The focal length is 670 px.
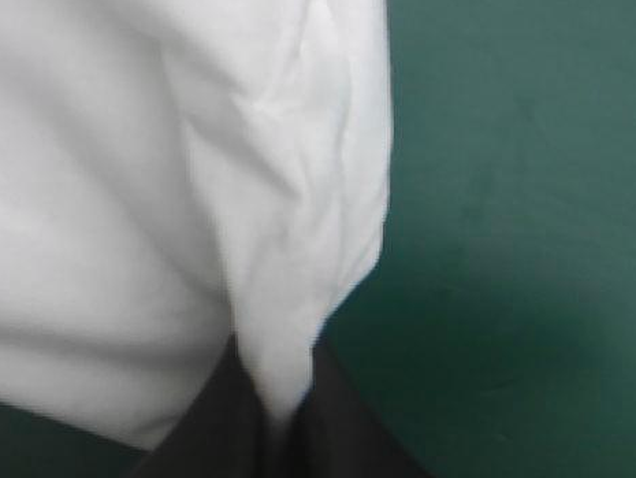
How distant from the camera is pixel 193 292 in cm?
11.6

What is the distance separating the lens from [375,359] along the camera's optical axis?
12.3cm

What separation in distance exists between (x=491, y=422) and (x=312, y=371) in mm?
40

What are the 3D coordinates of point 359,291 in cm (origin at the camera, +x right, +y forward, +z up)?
(0.7, 12.0, -0.9)

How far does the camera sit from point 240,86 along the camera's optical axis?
0.331ft

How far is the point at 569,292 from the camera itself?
0.391ft

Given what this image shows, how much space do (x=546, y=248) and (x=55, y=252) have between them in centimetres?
8.3

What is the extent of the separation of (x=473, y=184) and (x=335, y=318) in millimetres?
33

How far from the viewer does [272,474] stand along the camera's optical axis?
106 mm

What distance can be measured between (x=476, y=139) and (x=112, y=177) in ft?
0.20

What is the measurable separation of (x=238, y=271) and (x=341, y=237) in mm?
17

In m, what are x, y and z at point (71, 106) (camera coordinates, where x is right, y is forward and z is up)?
(-0.040, 0.107, 0.022)

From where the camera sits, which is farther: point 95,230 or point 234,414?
point 95,230

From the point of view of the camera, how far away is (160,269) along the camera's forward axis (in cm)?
11.5

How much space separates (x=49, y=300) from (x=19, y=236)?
1.2 cm

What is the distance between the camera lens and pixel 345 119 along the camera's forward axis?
10.5cm

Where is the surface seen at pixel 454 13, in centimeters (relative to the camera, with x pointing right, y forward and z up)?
(2.2, 10.8, 3.6)

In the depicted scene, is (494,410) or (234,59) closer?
(234,59)

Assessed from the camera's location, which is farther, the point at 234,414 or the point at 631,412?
the point at 631,412

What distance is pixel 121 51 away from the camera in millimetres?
104

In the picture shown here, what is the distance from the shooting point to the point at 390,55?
0.360 feet
